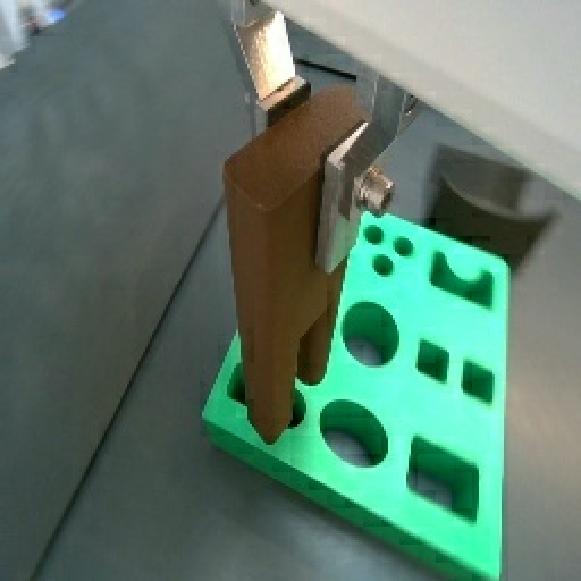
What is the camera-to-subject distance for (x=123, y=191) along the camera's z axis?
0.35 metres

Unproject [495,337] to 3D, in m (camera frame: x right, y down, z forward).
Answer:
(0.194, 0.030, 0.322)

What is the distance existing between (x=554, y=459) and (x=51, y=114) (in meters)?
0.51

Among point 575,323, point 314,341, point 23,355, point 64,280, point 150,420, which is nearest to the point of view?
point 314,341

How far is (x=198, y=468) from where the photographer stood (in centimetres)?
31.2

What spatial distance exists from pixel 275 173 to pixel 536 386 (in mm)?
366

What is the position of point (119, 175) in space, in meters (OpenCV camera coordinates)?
(-0.164, -0.088, 0.352)

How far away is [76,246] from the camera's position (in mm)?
315

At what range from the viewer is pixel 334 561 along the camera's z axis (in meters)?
0.28

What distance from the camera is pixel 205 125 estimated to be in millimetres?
442

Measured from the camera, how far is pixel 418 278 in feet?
1.15

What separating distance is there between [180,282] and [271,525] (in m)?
0.21

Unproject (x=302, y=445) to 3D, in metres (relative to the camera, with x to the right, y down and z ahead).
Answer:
(0.015, 0.089, 0.275)

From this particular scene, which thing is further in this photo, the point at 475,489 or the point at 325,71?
the point at 325,71

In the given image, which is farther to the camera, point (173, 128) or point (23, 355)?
point (173, 128)

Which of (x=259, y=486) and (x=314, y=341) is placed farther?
(x=259, y=486)

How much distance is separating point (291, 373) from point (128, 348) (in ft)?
0.71

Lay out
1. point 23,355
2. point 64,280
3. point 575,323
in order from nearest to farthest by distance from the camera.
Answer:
point 23,355, point 64,280, point 575,323

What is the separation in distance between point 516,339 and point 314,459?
10.19 inches

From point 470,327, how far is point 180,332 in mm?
285

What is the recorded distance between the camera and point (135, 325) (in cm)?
34.8

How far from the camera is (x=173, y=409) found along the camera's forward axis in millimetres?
335

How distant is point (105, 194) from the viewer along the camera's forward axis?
340 mm
